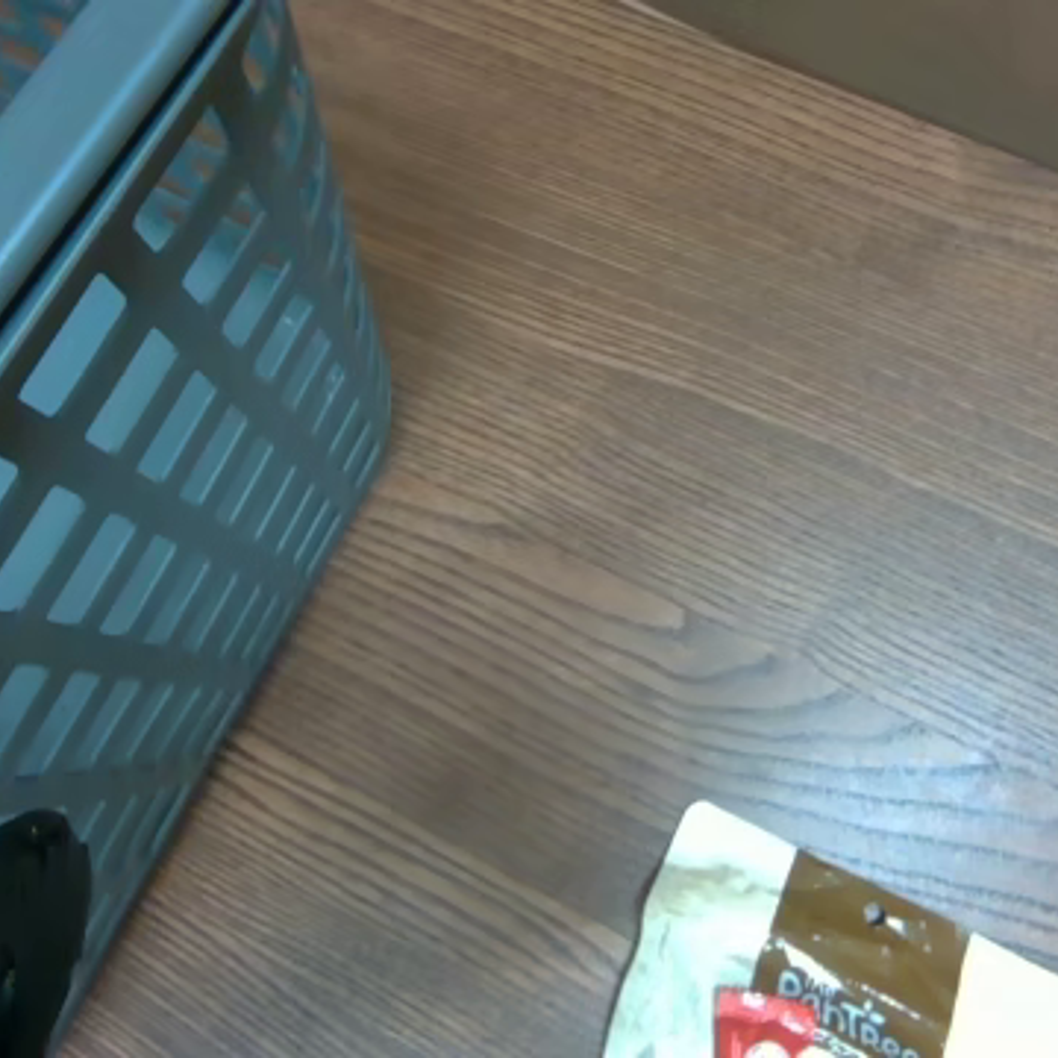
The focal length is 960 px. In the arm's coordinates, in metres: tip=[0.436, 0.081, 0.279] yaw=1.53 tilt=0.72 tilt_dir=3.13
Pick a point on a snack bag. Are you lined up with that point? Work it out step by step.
Snack bag: pixel (765, 924)
Going straight down, the gripper lands at: (595, 813)
Gap right in the picture ≈ 0.063 m
Gap up in the picture ≈ -0.038 m
Picture right, in the arm's axes = (cos(yaw), sin(yaw)) = (cos(1.53), sin(1.53)) = (0.041, 0.999)
Picture up, in the arm's axes = (-sin(yaw), cos(yaw)) = (-0.999, 0.041)
Move = gap right · picture right + gap up · picture up = 0.063 · (0.041, 0.999) + (-0.038) · (-0.999, 0.041) = (0.041, 0.061) m
Target = tip + move = (0.436, 0.081) + (0.041, 0.061) = (0.477, 0.142) m
Length of the move = √(0.041² + 0.061²) = 0.073 m
Lined up (within 0.02 m)? 0.073 ≥ 0.02, so no
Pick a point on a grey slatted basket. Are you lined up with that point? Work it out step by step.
Grey slatted basket: pixel (1, 530)
Going straight down, the gripper lands at: (595, 813)
Gap right in the picture ≈ -0.106 m
Gap up in the picture ≈ 0.053 m
Picture right, in the arm's axes = (cos(yaw), sin(yaw)) = (cos(1.53), sin(1.53)) = (0.041, 0.999)
Picture up, in the arm's axes = (-sin(yaw), cos(yaw)) = (-0.999, 0.041)
Move = gap right · picture right + gap up · picture up = -0.106 · (0.041, 0.999) + 0.053 · (-0.999, 0.041) = (-0.057, -0.104) m
Target = tip + move = (0.436, 0.081) + (-0.057, -0.104) = (0.379, -0.023) m
Length of the move = √((-0.057)² + (-0.104)²) = 0.119 m
Lined up (within 0.02 m)? 0.119 ≥ 0.02, so no
